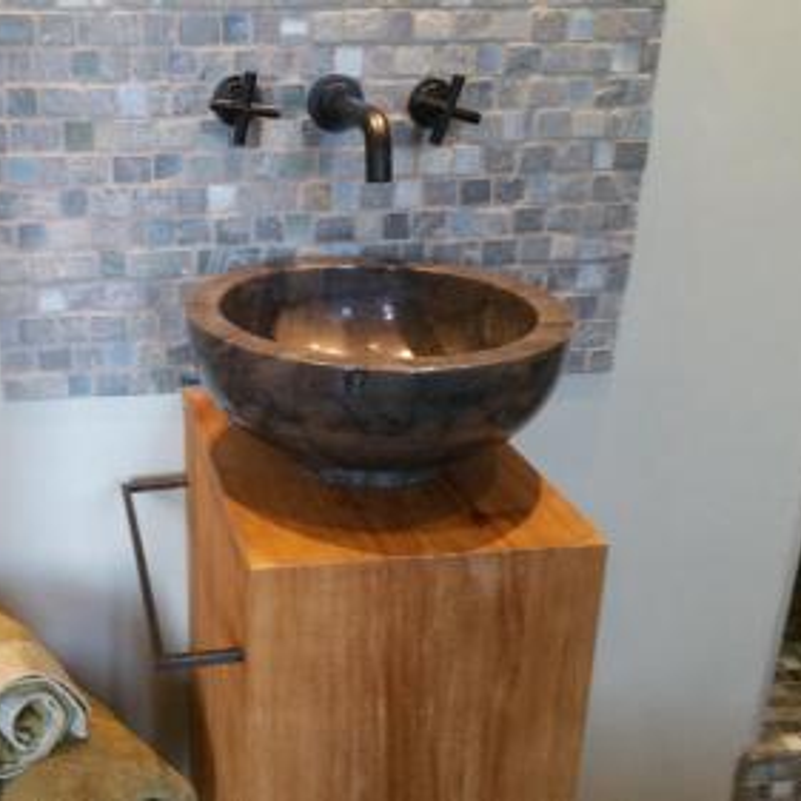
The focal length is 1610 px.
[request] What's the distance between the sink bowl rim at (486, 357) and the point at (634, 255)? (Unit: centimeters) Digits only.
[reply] 60.9
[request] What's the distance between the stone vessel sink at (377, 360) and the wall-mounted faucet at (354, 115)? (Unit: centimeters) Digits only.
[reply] 39.1
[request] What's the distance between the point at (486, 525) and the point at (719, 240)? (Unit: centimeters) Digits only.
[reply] 67.5
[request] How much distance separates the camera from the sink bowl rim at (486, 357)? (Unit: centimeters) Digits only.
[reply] 153.6
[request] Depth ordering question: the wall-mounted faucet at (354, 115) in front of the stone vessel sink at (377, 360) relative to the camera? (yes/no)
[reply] no
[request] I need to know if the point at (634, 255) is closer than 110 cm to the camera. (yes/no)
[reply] no
